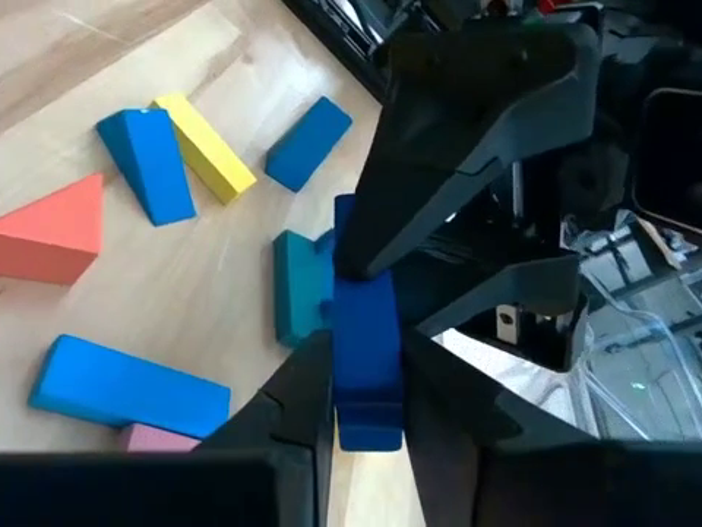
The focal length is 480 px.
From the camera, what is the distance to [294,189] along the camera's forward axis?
344mm

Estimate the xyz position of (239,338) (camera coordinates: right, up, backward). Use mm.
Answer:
(-60, -40, -249)

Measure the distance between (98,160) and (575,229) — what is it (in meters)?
0.22

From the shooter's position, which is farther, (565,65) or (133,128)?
(133,128)

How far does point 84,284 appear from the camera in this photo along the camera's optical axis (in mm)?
199

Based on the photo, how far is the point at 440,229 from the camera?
0.18m

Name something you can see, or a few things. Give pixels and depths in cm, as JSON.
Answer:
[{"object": "orange wedge", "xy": [38, 232], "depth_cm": 16.8}]

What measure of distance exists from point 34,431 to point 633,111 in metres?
0.23

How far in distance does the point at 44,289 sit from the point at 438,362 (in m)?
0.17

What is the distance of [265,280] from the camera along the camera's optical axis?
0.28 metres

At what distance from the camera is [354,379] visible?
9.4cm

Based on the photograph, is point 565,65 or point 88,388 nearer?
point 565,65

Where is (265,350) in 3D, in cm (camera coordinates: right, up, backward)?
(-4.7, -4.8, -25.7)

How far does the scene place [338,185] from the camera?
1.308 ft

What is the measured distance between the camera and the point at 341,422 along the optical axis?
0.10m

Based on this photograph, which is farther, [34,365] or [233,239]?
[233,239]

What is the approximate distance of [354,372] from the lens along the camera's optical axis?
9.5 cm

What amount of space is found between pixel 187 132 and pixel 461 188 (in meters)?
0.20
